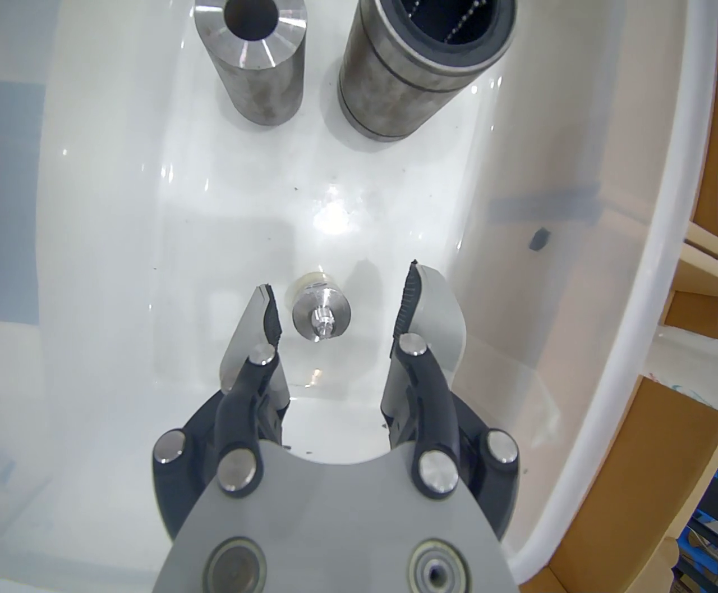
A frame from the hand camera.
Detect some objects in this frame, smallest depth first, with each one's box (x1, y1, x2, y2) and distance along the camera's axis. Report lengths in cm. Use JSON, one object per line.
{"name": "small metal cylinder", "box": [338, 0, 517, 141], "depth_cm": 8.0}
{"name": "small metal cylinder", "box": [195, 0, 307, 125], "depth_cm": 8.8}

